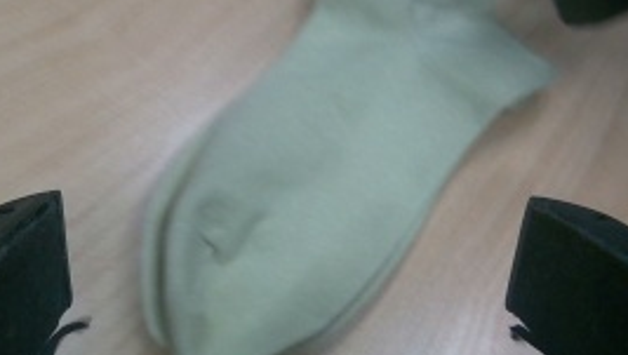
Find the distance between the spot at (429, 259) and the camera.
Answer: The camera is 0.175 meters from the spot at (429, 259).
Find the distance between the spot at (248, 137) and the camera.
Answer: The camera is 0.172 meters from the spot at (248, 137).
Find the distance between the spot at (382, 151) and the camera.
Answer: The camera is 0.189 meters from the spot at (382, 151).
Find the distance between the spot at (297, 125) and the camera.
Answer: The camera is 0.180 meters from the spot at (297, 125).
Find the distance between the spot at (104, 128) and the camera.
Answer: The camera is 0.169 meters from the spot at (104, 128).
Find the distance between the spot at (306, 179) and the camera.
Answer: The camera is 0.177 meters from the spot at (306, 179).
